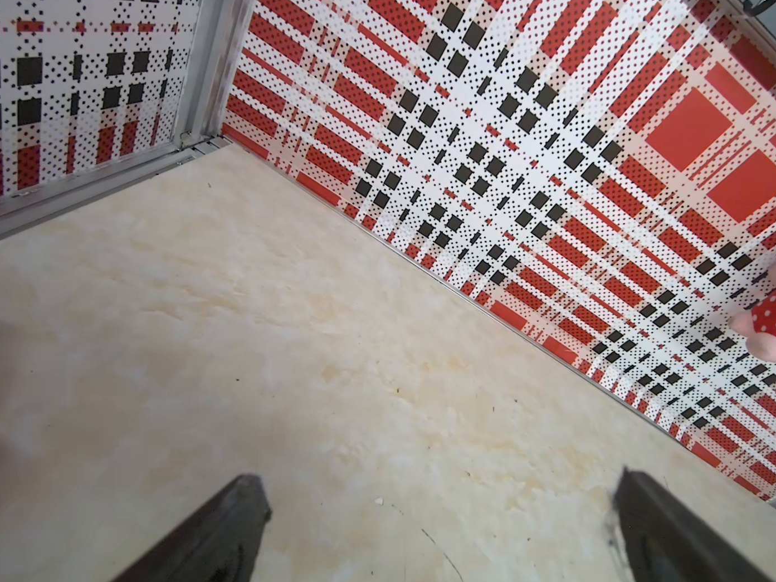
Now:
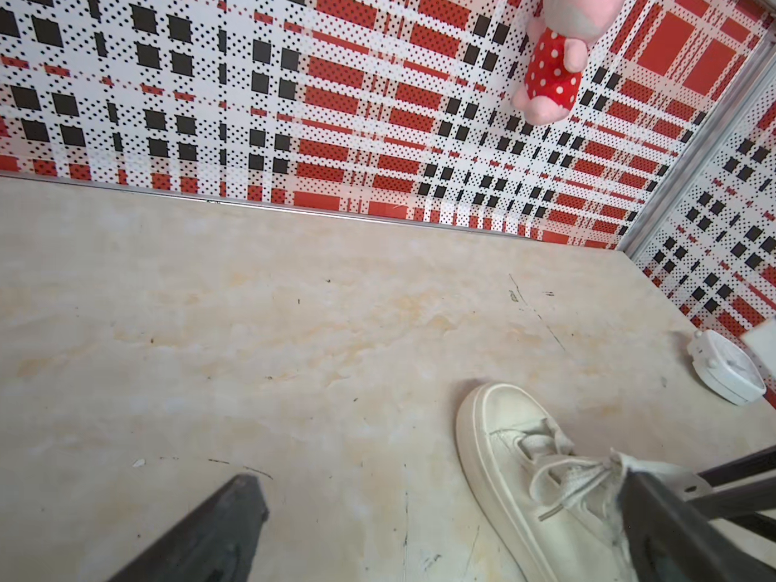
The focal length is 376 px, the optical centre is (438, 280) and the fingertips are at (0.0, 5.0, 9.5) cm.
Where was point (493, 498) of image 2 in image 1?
out of view
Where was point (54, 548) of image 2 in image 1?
[323, 545]
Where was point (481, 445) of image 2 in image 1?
out of view
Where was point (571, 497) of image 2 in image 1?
out of view
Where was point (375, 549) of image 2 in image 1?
out of view
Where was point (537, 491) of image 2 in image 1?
out of view
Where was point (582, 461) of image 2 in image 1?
out of view
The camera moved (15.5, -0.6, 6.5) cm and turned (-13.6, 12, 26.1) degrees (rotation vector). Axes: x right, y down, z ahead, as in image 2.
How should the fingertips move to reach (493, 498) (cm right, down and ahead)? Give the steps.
Same point in image 1: out of view, so can't triangulate
Depth: about 29.7 cm
Right of the camera: about 4.4 cm
Down from the camera: about 16.1 cm
From the fingertips = (right, down, depth) - fingertips = (4.4, 16.1, 29.7) - (0.0, 5.0, 9.5) = (4.4, 11.1, 20.2) cm
Would the fingertips close on that exact spot? no
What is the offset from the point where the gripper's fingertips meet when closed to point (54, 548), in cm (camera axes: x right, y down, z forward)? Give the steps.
Same point in image 1: (323, 545)
Lens distortion: small
Without the rotation = (323, 545) rotated by (13.6, -12, -26.1) degrees = (358, 477)
Disparity in x = 358 - 54 = 304 px
Pixels from centre = 358 - 438 = -80 px
Depth = (focal length * move right - pixels from centre * move ahead) / disparity = (376 * 15.5 - (-80) * 6.5) / 304 = (5828 - (-520)) / 304 = 6348 / 304 = 20.9 cm
Right of the camera: about -21.4 cm
Down from the camera: about 14.0 cm
From the fingertips = (right, down, depth) - fingertips = (-21.4, 14.0, 20.9) - (0.0, 5.0, 9.5) = (-21.4, 9.0, 11.4) cm
Would the fingertips close on that exact spot? no
